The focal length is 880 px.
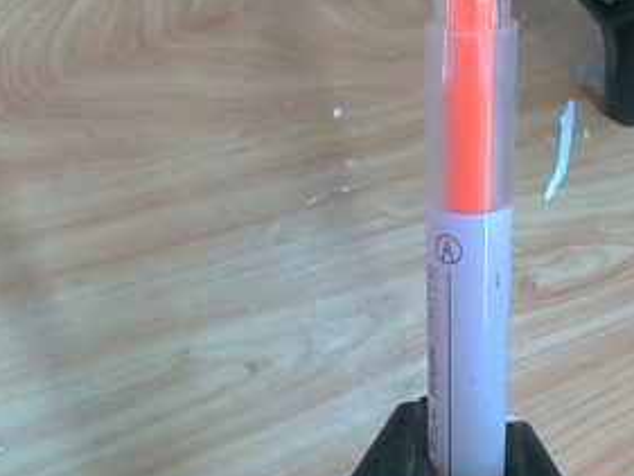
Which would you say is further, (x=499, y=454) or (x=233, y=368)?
(x=233, y=368)

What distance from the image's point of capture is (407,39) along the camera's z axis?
264mm

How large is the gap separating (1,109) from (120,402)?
0.253ft

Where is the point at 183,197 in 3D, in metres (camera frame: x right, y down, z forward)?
(-0.034, -0.010, 0.242)

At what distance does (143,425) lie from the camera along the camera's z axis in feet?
0.764

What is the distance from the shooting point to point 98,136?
0.239 m

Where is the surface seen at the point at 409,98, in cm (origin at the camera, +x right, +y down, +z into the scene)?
(2.8, -4.1, 26.2)

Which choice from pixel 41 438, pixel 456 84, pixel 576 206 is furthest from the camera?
pixel 576 206

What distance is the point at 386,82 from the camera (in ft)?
0.857

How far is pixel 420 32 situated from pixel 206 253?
91 millimetres

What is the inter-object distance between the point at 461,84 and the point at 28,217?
16.5cm

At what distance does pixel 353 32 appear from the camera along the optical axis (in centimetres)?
26.0

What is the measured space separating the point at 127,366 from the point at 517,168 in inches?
5.01

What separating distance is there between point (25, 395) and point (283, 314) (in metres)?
0.066

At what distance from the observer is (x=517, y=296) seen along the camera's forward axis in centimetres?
26.4

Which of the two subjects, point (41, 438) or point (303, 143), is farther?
point (303, 143)

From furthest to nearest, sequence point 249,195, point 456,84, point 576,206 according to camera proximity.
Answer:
point 576,206
point 249,195
point 456,84

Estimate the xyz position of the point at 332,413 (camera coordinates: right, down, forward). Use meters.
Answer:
(0.005, 0.049, 0.245)

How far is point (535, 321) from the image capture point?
26.5 cm

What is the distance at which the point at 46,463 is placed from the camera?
0.226 m

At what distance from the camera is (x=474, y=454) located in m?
0.105

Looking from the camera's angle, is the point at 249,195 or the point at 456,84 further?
the point at 249,195

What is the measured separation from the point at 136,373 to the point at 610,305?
0.145 m
